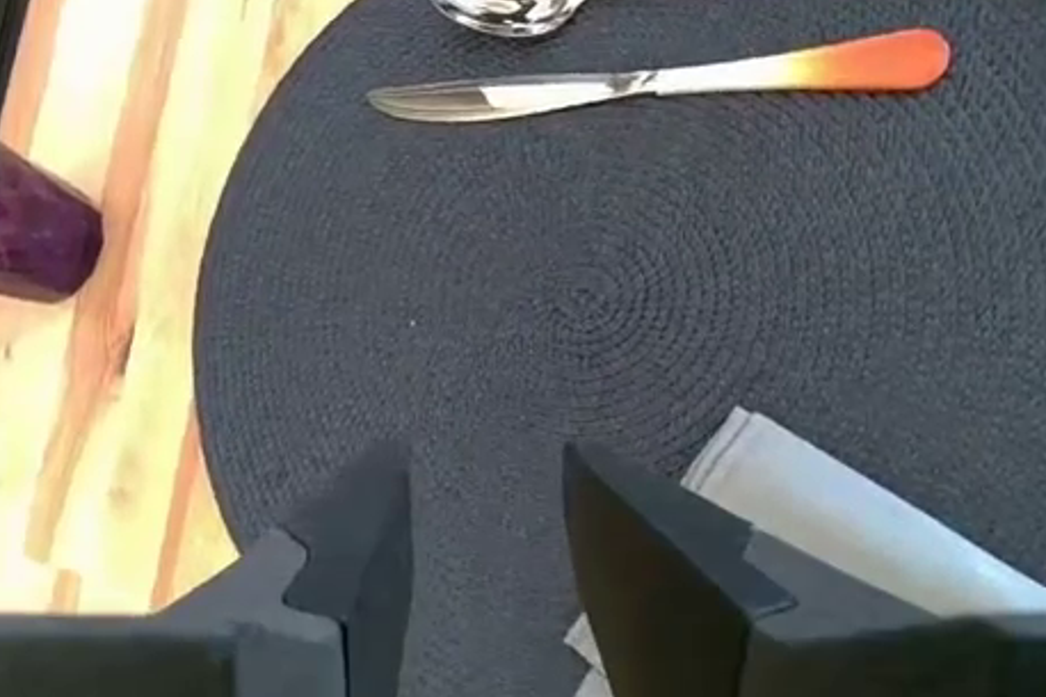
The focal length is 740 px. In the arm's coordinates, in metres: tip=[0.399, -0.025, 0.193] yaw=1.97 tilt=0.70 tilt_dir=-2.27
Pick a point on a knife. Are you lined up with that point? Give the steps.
Knife: at (896, 62)
Where the gripper would land if lowered straight down: (642, 517)
Error right in the image ≈ 0.105 m
Error up in the image ≈ 0.162 m
Image right, in the arm's axes = (cos(yaw), sin(yaw)) = (cos(1.97), sin(1.97)) = (-0.389, 0.921)
Image up, in the arm's axes = (-sin(yaw), cos(yaw)) = (-0.921, -0.389)
Move = error right × image right + error up × image up = 0.105 × (-0.389, 0.921) + 0.162 × (-0.921, -0.389) = (-0.190, 0.034) m
Target = tip + move = (0.399, -0.025) + (-0.190, 0.034) = (0.209, 0.009) m
Distance to move = √((-0.190)² + 0.034²) = 0.193 m
Lined up (within 0.02 m)? 0.193 ≥ 0.02, so no
